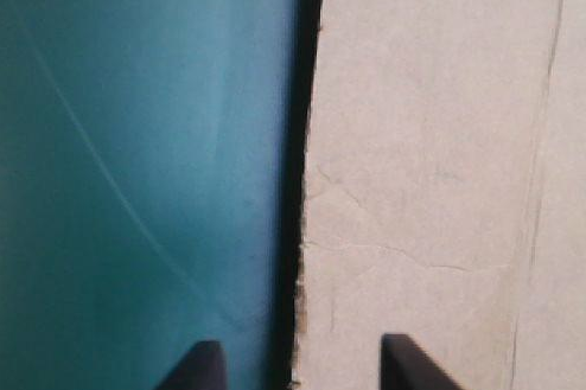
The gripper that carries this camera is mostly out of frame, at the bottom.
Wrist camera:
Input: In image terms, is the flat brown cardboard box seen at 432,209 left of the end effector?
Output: nope
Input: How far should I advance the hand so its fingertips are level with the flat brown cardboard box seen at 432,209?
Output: The flat brown cardboard box seen at 432,209: 110 millimeters.
